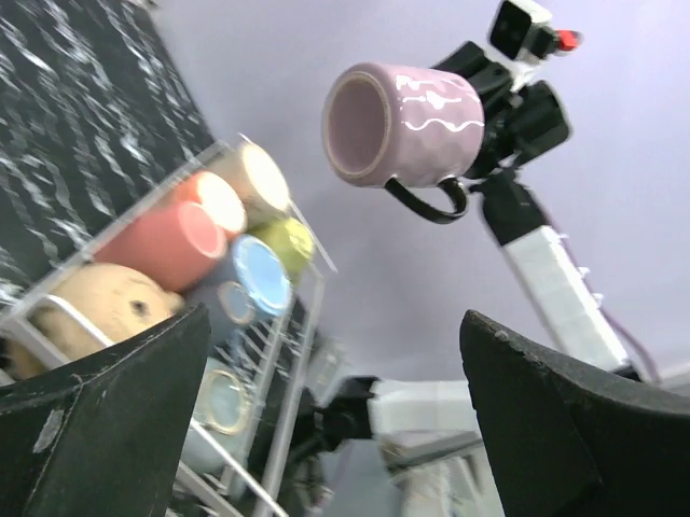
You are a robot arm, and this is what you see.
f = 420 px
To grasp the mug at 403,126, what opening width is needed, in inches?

4.6 inches

